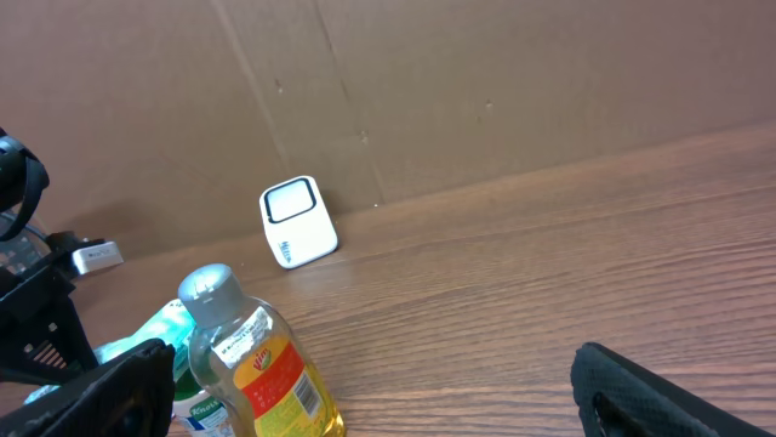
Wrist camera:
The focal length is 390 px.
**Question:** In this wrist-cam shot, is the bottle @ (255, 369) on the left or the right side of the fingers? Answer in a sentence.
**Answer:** To bring the tool in line with the bottle @ (255, 369), nudge it left.

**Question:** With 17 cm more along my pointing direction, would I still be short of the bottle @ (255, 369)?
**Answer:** nope

